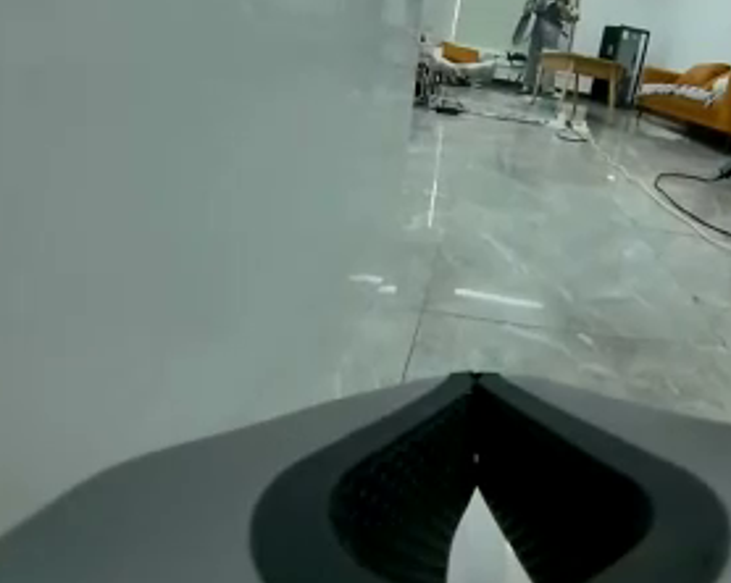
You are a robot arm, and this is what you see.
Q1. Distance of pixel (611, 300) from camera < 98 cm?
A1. yes

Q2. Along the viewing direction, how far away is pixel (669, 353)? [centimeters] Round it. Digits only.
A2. 39

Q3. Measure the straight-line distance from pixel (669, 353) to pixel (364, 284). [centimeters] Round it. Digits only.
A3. 37

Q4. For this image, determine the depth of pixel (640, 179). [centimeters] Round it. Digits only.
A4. 101

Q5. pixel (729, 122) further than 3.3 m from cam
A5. no

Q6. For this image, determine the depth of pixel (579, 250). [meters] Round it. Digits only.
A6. 0.61

